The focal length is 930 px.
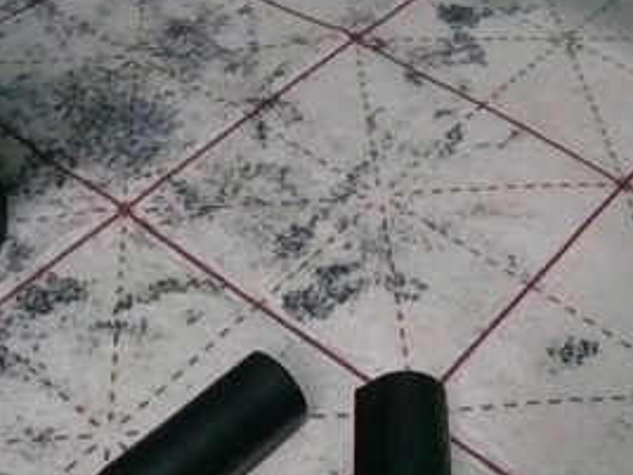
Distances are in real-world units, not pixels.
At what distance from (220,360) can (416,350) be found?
48mm

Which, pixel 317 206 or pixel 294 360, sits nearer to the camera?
pixel 294 360

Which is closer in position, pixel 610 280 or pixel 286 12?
pixel 610 280

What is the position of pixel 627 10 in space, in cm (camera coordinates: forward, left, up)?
(32.5, -10.9, 7.9)

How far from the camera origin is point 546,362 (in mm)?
223

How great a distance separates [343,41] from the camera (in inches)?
12.24

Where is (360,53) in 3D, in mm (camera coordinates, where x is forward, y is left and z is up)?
(306, -15, 59)

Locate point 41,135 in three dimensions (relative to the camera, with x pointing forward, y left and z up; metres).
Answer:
(0.280, 0.080, 0.029)

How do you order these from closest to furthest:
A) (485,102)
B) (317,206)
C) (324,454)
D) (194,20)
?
1. (324,454)
2. (317,206)
3. (485,102)
4. (194,20)

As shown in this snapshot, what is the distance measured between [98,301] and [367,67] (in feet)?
0.388

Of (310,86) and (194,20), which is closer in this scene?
(310,86)

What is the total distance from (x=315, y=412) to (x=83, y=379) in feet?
0.182

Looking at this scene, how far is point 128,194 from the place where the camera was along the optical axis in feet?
0.865

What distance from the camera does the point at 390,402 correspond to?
18.7 centimetres

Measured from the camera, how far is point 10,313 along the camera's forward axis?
23.5cm

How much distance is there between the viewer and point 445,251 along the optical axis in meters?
0.248

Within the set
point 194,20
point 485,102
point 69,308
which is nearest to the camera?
point 69,308

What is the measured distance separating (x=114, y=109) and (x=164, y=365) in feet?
0.320

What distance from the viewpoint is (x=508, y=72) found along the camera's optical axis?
30.0cm

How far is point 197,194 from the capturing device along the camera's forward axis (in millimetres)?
263

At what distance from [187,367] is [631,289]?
11.5 cm

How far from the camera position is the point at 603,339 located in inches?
8.96
